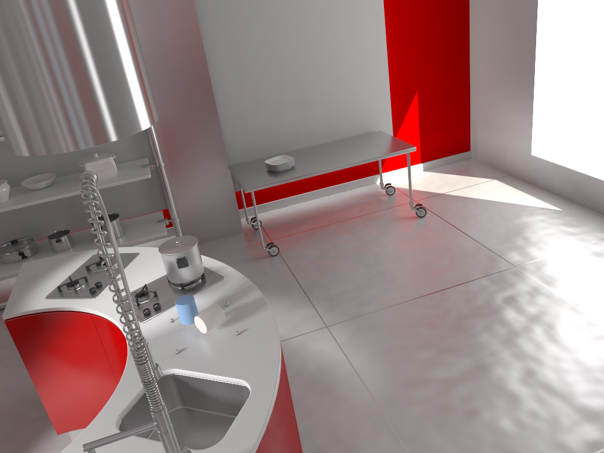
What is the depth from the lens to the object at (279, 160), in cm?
455.0
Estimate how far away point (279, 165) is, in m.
4.55
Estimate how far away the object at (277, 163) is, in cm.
455.5
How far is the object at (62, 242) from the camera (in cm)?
434.2
